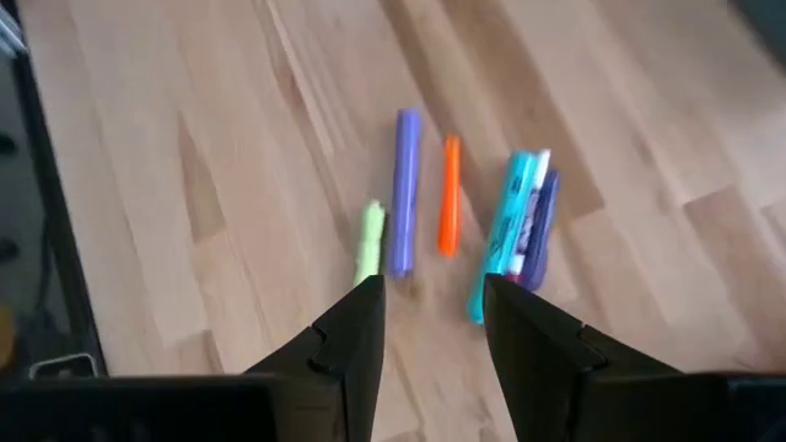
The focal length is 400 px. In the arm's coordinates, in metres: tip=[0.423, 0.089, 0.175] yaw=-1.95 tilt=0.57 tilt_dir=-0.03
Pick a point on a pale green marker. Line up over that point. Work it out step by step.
Pale green marker: pixel (372, 227)
Going straight down, the gripper lands at: (469, 291)
Offset right in the image: about -0.067 m
Offset up in the image: about 0.046 m
Image right, in the arm's axes = (cos(yaw), sin(yaw)) = (cos(-1.95), sin(-1.95)) = (-0.370, -0.929)
Image up, in the arm's axes = (-sin(yaw), cos(yaw)) = (0.929, -0.370)
Move = offset right * image right + offset up * image up = -0.067 * (-0.370, -0.929) + 0.046 * (0.929, -0.370) = (0.068, 0.045) m
Goal = tip + move = (0.423, 0.089) + (0.068, 0.045) = (0.491, 0.134) m
Distance to move = sqrt(0.068^2 + 0.045^2) = 0.082 m
Lined up to begin with (within 0.02 m)? 0.082 >= 0.02, so no
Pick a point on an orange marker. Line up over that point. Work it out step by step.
Orange marker: pixel (448, 220)
Going straight down, the gripper lands at: (469, 291)
Offset right in the image: about -0.012 m
Offset up in the image: about 0.050 m
Image right, in the arm's axes = (cos(yaw), sin(yaw)) = (cos(-1.95), sin(-1.95)) = (-0.370, -0.929)
Image up, in the arm's axes = (-sin(yaw), cos(yaw)) = (0.929, -0.370)
Move = offset right * image right + offset up * image up = -0.012 * (-0.370, -0.929) + 0.050 * (0.929, -0.370) = (0.051, -0.007) m
Goal = tip + move = (0.423, 0.089) + (0.051, -0.007) = (0.474, 0.082) m
Distance to move = sqrt(0.051^2 + (-0.007)^2) = 0.051 m
Lined up to begin with (within 0.02 m)? 0.051 >= 0.02, so no
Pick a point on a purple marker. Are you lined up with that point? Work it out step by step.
Purple marker: pixel (408, 127)
Going straight down, the gripper lands at: (469, 291)
Offset right in the image: about -0.040 m
Offset up in the image: about 0.120 m
Image right, in the arm's axes = (cos(yaw), sin(yaw)) = (cos(-1.95), sin(-1.95)) = (-0.370, -0.929)
Image up, in the arm's axes = (-sin(yaw), cos(yaw)) = (0.929, -0.370)
Move = offset right * image right + offset up * image up = -0.040 * (-0.370, -0.929) + 0.120 * (0.929, -0.370) = (0.126, -0.007) m
Goal = tip + move = (0.423, 0.089) + (0.126, -0.007) = (0.549, 0.082) m
Distance to move = sqrt(0.126^2 + (-0.007)^2) = 0.126 m
Lined up (within 0.02 m)? 0.126 >= 0.02, so no
